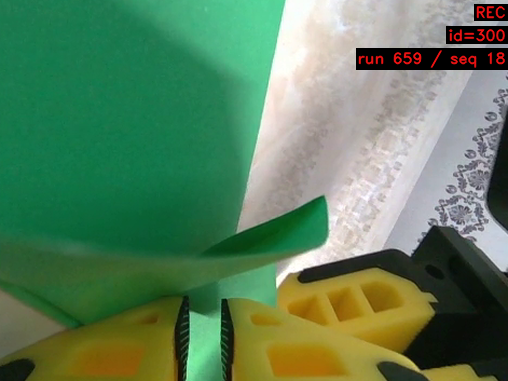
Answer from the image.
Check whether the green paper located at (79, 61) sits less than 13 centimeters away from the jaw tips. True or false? true
